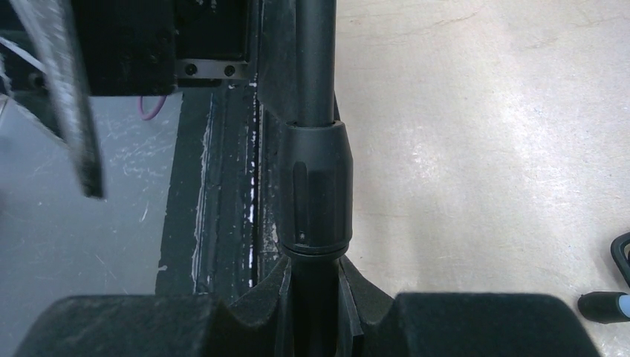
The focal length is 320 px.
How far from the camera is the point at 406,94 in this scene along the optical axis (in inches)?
12.88

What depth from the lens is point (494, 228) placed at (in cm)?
25.6

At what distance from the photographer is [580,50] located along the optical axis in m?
0.285

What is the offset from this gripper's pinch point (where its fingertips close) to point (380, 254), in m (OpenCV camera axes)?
(0.054, 0.026, 0.133)

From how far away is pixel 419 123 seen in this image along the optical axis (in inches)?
12.23

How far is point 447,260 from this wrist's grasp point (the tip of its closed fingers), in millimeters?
157

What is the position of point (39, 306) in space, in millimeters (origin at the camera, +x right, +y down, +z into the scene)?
(-334, 147, 378)

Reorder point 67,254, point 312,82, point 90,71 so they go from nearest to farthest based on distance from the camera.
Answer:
1. point 312,82
2. point 90,71
3. point 67,254

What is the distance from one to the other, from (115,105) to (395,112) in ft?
1.345

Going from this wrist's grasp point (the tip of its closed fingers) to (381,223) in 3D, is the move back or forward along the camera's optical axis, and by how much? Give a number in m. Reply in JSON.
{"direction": "forward", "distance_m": 0.142}

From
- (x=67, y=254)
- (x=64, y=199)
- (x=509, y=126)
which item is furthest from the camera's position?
(x=64, y=199)

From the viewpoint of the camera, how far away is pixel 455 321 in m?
0.032

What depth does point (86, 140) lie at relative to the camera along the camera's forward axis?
0.082 m

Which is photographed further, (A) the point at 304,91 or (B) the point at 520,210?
(B) the point at 520,210

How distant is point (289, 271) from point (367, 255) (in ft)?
0.605

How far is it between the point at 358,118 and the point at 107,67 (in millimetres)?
240

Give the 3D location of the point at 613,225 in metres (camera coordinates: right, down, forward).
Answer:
(0.213, 0.031, 0.232)

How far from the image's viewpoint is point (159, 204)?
375mm

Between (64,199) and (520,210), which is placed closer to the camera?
(520,210)

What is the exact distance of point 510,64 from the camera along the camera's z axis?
30.2 cm

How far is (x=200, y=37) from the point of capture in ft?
0.523

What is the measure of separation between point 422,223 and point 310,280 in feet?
0.648

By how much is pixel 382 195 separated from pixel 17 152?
591 mm

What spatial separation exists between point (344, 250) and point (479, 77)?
279mm

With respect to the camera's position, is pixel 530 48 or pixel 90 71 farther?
pixel 530 48

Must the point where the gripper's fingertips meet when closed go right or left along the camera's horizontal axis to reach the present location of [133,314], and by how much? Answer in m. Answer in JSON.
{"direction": "left", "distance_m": 0.017}

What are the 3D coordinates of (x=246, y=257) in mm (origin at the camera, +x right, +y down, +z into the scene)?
(-73, 74, 318)
